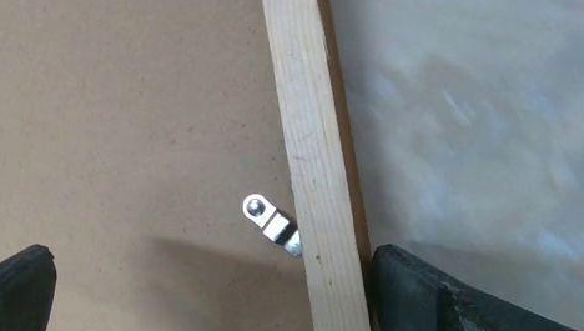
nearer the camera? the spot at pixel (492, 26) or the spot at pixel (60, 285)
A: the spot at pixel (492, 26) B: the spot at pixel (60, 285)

A

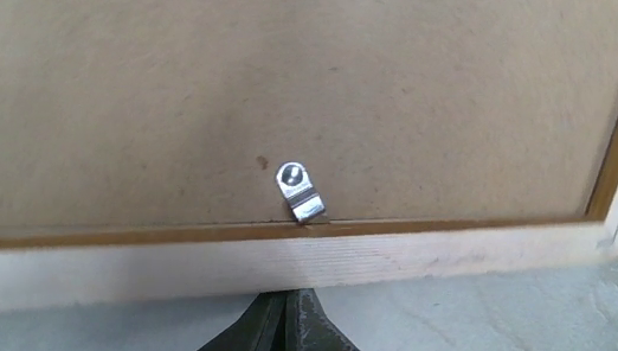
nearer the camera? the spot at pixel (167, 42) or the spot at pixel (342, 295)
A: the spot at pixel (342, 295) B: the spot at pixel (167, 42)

B

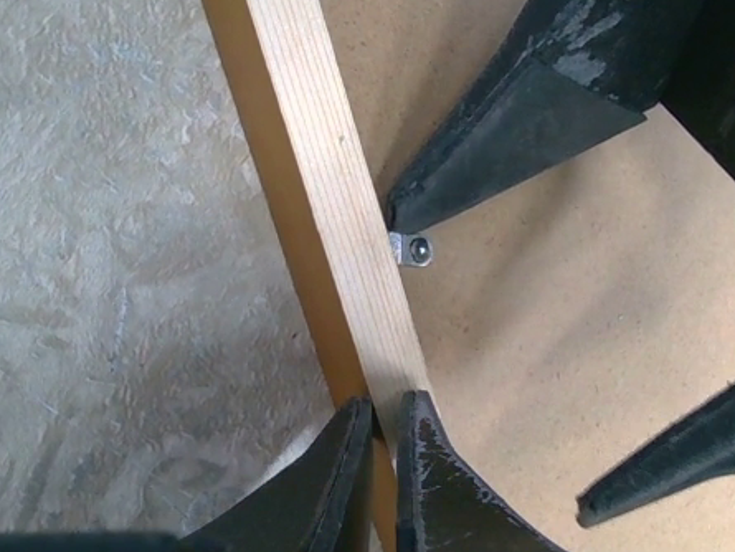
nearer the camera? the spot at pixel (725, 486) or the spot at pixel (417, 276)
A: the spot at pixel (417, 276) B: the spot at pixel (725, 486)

A

